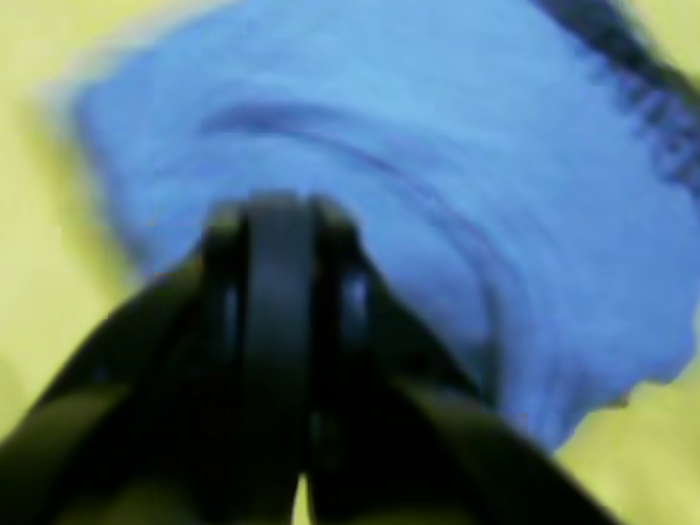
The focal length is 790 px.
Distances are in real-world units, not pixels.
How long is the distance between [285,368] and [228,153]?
20.5 cm

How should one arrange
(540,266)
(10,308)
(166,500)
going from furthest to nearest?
(540,266) → (10,308) → (166,500)

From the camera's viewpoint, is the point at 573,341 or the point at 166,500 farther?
the point at 573,341

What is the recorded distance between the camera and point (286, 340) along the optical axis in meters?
0.098

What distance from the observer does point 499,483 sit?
2.74 inches

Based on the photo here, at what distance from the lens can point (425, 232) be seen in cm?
31.2

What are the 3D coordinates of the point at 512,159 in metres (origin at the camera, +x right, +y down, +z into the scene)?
(0.067, -0.043, 0.347)

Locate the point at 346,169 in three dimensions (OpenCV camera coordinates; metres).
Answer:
(-0.003, -0.035, 0.309)

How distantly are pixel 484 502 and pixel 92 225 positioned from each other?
0.736 ft

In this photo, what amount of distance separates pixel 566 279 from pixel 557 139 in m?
0.068

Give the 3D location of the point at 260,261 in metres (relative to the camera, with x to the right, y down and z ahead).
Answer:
(-0.012, 0.000, 0.100)

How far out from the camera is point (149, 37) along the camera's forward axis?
30.3 cm

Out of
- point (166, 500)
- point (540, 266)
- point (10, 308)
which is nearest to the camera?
point (166, 500)

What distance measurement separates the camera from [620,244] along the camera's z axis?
1.167ft

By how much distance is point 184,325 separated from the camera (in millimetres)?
94

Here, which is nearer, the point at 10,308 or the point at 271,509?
the point at 271,509

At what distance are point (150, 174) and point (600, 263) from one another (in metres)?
0.190

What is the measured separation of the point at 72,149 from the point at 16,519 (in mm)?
231

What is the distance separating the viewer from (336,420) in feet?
0.321

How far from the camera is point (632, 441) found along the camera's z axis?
0.346 m

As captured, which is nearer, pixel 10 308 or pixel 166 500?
pixel 166 500

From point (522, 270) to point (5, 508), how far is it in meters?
0.281

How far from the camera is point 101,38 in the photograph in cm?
29.8
